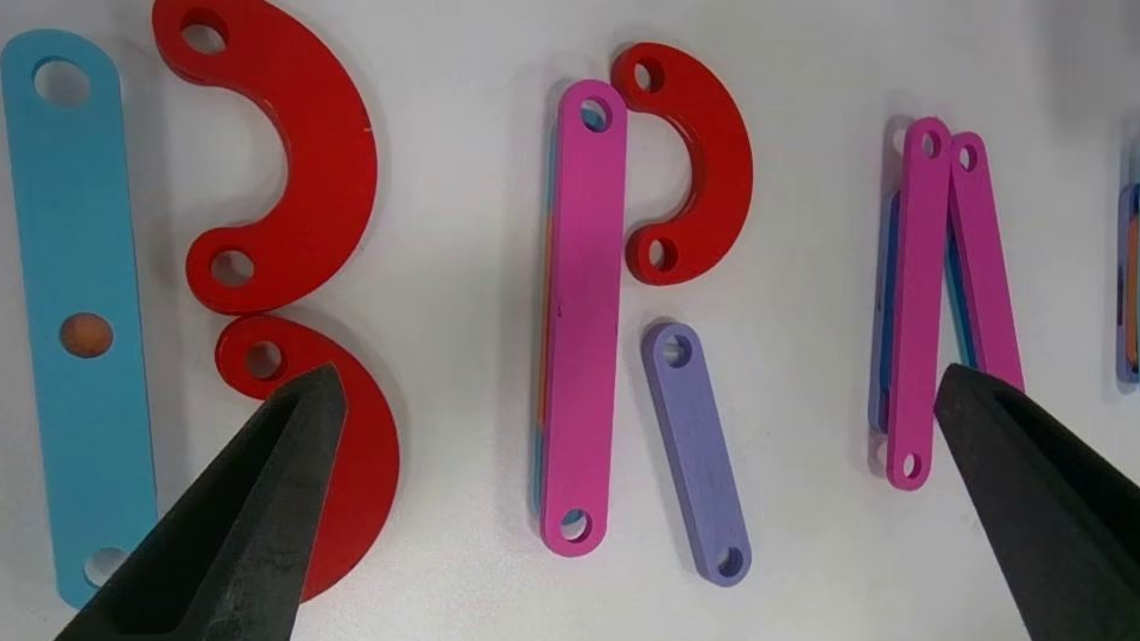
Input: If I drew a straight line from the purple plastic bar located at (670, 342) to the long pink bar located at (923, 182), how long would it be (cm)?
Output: 11 cm
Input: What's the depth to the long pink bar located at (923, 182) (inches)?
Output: 10 in
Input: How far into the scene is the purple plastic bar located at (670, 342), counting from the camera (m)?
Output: 0.24 m
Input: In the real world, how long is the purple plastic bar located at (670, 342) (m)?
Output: 0.09 m
